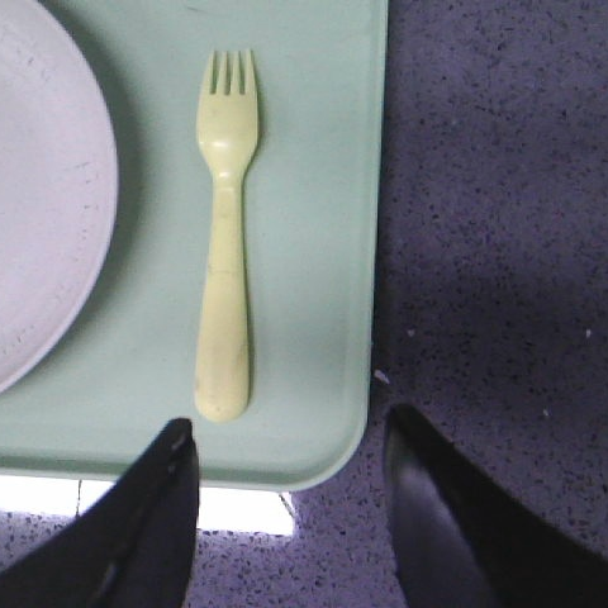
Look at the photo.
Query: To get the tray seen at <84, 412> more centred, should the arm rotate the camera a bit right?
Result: no
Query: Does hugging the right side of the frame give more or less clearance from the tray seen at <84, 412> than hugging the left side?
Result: more
